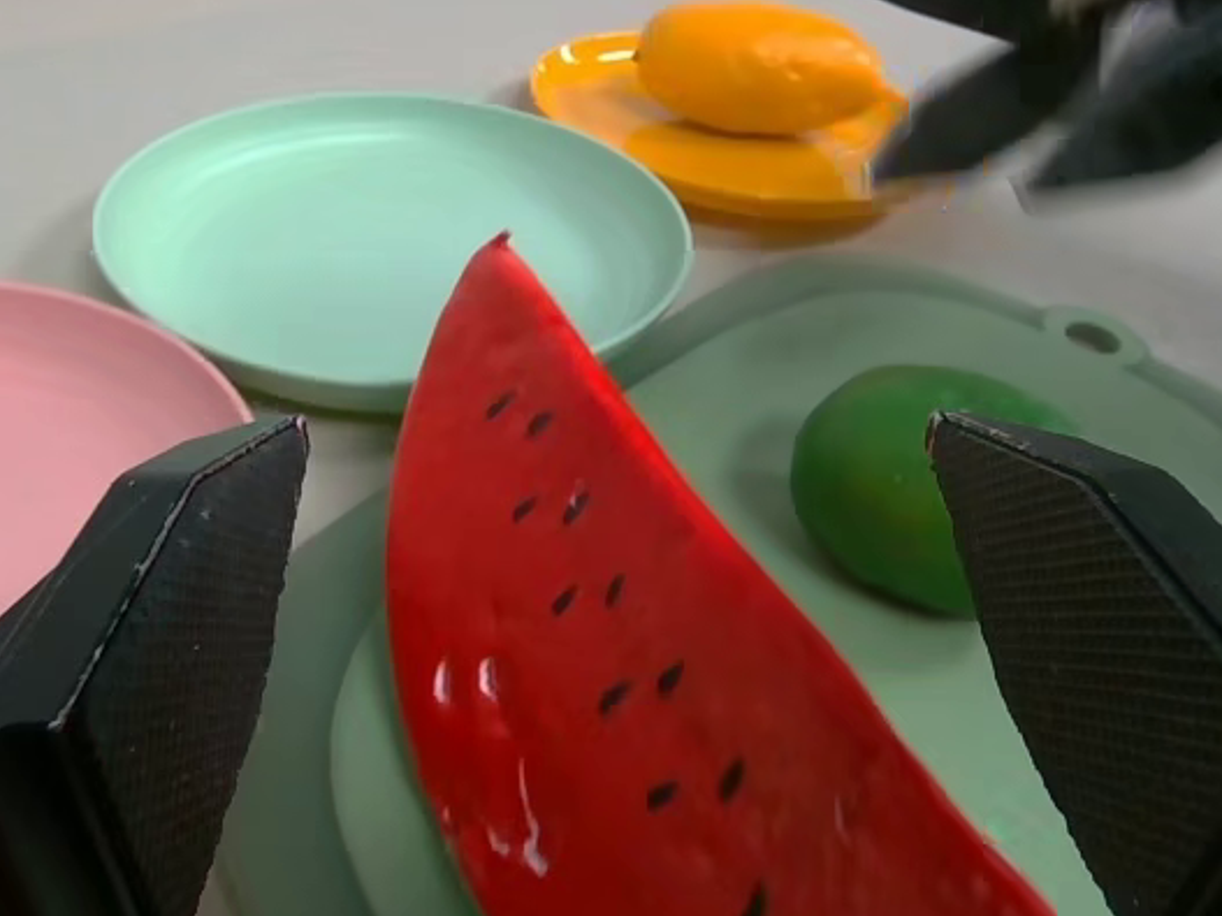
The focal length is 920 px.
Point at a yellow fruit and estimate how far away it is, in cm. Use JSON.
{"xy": [759, 63], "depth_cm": 40.5}
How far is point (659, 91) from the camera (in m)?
0.44
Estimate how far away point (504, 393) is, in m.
0.16
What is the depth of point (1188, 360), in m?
0.32
